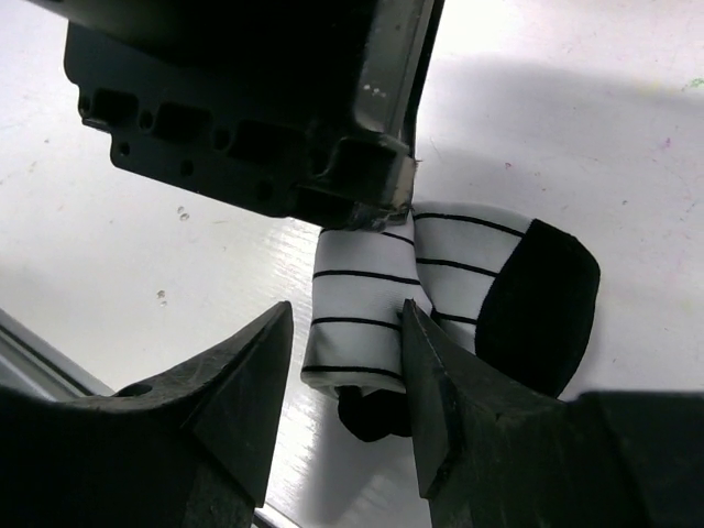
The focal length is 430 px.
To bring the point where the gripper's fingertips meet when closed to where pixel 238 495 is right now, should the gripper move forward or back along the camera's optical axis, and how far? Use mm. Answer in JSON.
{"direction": "back", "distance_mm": 60}

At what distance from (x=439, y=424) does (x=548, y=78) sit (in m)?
0.165

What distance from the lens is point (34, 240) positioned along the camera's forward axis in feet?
0.757

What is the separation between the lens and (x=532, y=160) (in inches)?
6.84

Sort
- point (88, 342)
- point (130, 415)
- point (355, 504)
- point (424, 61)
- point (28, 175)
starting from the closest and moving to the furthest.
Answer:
point (130, 415) → point (424, 61) → point (355, 504) → point (88, 342) → point (28, 175)

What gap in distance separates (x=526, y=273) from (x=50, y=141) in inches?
10.84

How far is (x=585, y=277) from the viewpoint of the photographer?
14.1cm

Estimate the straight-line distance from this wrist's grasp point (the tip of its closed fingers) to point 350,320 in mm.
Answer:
9

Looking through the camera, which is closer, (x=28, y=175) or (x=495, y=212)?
(x=495, y=212)

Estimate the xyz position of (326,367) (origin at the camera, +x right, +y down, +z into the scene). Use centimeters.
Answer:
(-1.1, 3.4, 13.7)

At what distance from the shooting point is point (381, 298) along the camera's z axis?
14.3 cm

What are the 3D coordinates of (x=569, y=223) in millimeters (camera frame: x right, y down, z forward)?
(78, -14, 162)

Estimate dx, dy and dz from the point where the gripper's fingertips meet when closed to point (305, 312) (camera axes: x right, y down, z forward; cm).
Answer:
(-1.7, 0.2, 2.8)

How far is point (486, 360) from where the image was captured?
140mm

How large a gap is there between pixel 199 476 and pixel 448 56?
0.197 metres

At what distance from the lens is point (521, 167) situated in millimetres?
174

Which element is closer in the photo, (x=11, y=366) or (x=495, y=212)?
(x=495, y=212)

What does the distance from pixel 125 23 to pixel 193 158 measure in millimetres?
29

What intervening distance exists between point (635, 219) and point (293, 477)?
156 mm

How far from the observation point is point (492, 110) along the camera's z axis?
18.6cm

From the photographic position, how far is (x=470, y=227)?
154mm

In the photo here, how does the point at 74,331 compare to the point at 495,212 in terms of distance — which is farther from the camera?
the point at 74,331

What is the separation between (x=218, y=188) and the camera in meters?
0.084

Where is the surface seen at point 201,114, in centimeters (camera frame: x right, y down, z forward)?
(-3.0, -2.8, 8.2)

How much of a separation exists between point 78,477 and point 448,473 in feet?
0.178

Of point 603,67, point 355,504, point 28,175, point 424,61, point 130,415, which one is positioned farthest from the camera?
point 28,175

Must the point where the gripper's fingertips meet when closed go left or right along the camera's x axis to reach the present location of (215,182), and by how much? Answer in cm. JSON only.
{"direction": "left", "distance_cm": 2.3}
